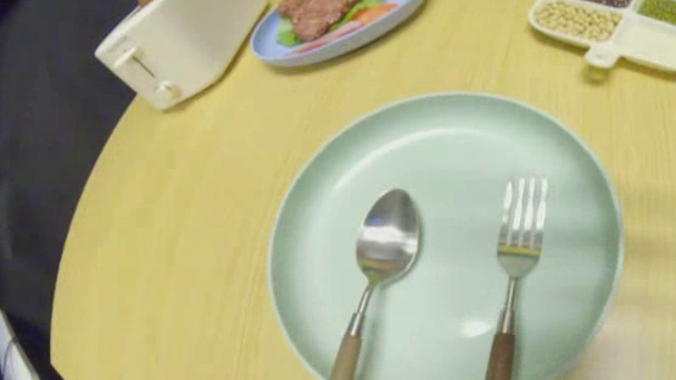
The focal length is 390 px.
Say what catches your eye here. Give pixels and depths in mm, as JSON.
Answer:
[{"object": "plate", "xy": [446, 137], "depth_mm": 250}]

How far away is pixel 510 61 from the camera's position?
284 millimetres

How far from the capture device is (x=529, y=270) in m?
0.185

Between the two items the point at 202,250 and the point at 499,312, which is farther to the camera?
the point at 202,250

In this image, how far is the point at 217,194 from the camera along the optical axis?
1.139 feet

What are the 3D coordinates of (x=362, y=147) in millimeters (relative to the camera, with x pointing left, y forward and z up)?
(-15, 267, 32)

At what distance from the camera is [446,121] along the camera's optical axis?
0.819ft

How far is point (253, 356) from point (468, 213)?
0.594 feet

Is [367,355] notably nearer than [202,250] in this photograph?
Yes

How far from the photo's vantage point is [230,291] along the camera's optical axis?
284 millimetres

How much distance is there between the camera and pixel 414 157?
0.833ft

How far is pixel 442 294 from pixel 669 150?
0.183m

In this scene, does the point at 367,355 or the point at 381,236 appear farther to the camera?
the point at 381,236

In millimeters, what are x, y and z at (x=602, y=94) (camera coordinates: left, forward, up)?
(-179, 232, 90)

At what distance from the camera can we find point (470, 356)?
0.176 meters

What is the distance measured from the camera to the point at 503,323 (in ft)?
0.558

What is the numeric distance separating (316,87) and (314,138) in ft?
0.248

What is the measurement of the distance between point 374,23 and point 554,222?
0.855ft
